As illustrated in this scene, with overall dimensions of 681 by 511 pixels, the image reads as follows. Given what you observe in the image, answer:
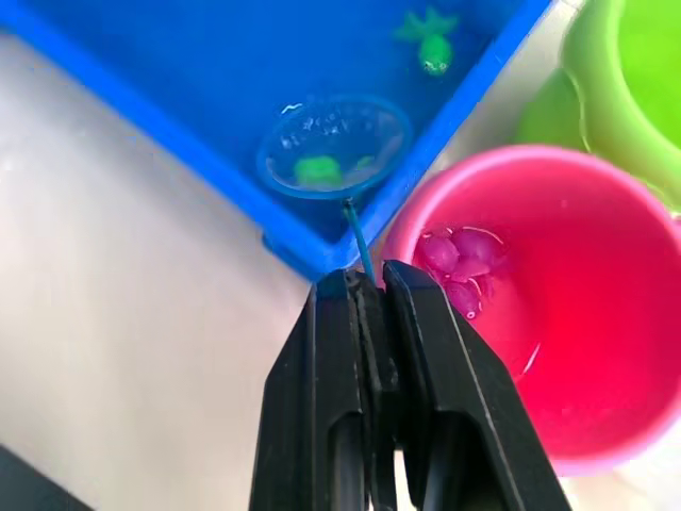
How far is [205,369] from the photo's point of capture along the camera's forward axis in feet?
0.662

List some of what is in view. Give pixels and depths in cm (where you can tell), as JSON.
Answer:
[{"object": "pink bucket", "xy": [595, 320], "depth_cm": 18.0}, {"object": "green fish", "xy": [317, 168], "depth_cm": 20.4}, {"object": "net", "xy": [332, 144]}]

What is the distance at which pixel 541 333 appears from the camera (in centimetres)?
20.4

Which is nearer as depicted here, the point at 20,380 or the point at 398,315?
the point at 398,315

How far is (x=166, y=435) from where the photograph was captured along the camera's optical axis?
0.193 m

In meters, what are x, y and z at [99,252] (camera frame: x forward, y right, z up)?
(0.210, -0.123, -0.001)

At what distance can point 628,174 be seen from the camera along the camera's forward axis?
156mm

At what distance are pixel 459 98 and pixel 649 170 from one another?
0.078 metres

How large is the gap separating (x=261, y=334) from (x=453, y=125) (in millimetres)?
132

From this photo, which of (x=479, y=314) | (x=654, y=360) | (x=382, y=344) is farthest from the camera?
(x=479, y=314)

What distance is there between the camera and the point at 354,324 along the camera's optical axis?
0.222ft

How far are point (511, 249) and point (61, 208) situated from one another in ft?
0.758

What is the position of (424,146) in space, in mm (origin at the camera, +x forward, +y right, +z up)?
(168, 34, 42)

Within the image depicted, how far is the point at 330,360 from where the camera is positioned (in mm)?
61

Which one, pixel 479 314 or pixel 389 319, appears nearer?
pixel 389 319

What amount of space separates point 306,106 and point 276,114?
0.018 m

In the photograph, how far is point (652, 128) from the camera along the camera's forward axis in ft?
0.495

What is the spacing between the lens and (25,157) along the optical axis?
216 millimetres
